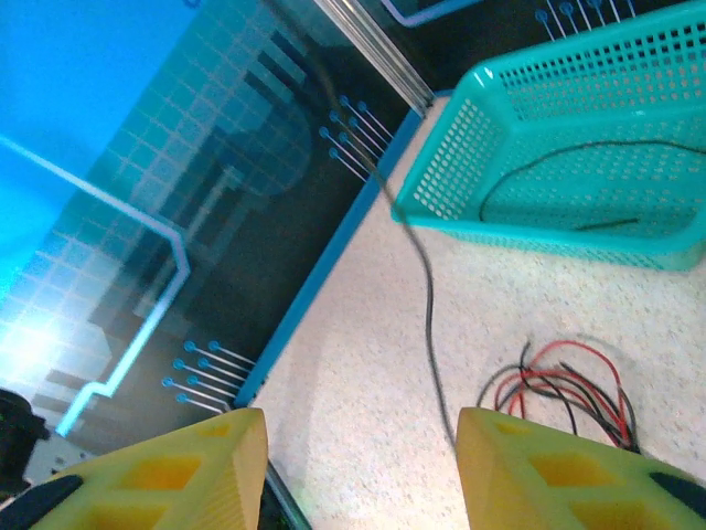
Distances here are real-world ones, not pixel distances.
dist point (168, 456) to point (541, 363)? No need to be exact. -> Roughly 43 cm.
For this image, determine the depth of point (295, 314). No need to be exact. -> Roughly 83 cm.
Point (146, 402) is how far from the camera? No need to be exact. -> Roughly 75 cm.
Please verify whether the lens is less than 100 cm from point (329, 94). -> Yep.
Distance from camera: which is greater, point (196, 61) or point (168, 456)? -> Point (196, 61).
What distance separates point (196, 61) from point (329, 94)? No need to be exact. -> Roughly 24 cm.
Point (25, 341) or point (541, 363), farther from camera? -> Point (25, 341).
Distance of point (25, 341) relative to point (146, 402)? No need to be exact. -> Roughly 21 cm.
